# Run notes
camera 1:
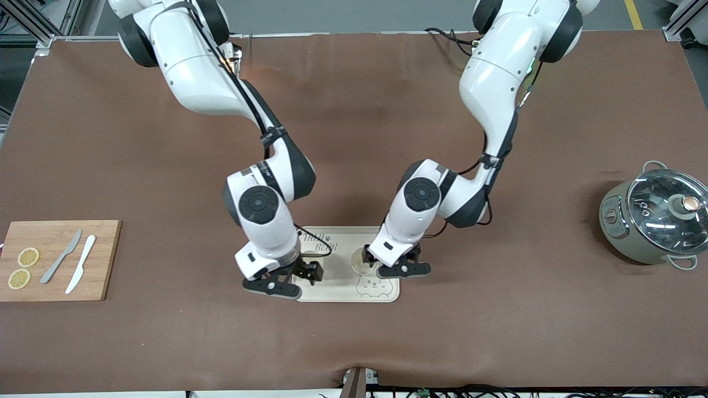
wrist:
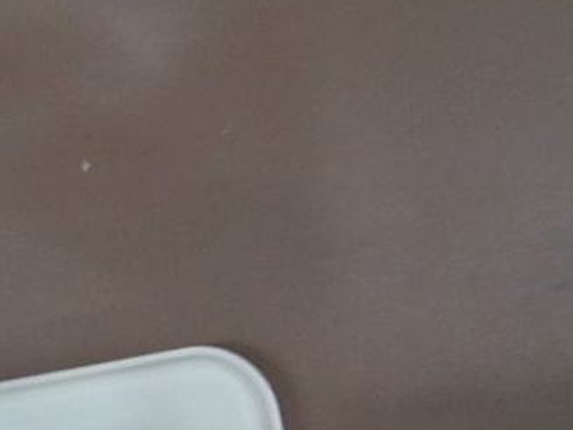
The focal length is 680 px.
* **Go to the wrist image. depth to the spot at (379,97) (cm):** 31
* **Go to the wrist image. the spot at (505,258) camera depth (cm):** 30
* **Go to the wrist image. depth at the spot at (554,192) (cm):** 31
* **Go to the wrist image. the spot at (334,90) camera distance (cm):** 31
